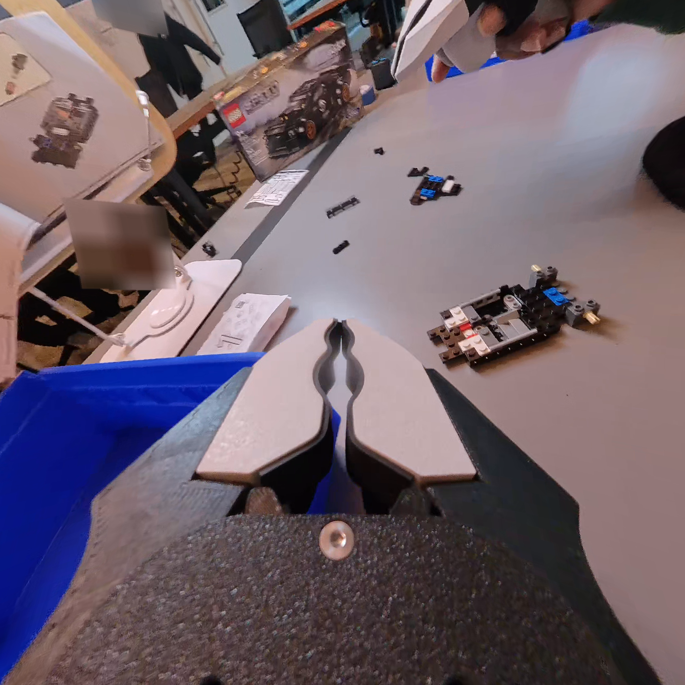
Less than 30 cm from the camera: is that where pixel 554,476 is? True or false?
True.
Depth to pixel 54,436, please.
Somewhere near 27.4 cm.
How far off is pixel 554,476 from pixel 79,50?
Close to 54.2 cm.
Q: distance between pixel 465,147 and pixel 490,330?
Straight line: 30.7 cm.
